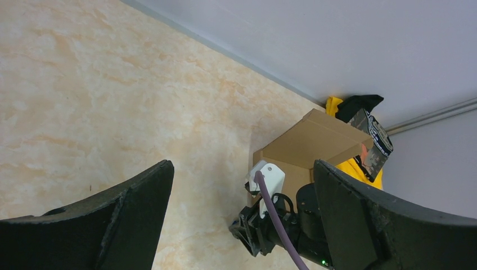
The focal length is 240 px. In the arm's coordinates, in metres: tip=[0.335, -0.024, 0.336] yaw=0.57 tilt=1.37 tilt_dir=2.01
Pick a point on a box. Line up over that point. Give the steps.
Box: at (322, 138)
Where the gripper would land: (135, 220)
Error right in the image ≈ 0.328 m
Error up in the image ≈ 0.180 m
Image right, in the arm's axes = (cos(yaw), sin(yaw)) = (cos(0.57), sin(0.57)) = (0.842, 0.540)
Image up, in the arm's axes = (-sin(yaw), cos(yaw)) = (-0.540, 0.842)
Move = error right × image right + error up × image up = 0.328 × (0.842, 0.540) + 0.180 × (-0.540, 0.842) = (0.179, 0.329) m
Goal = tip + move = (0.335, -0.024) + (0.179, 0.329) = (0.514, 0.305) m
Distance to move = √(0.179² + 0.329²) = 0.375 m
Lined up before the move (within 0.02 m)? 0.375 ≥ 0.02, so no
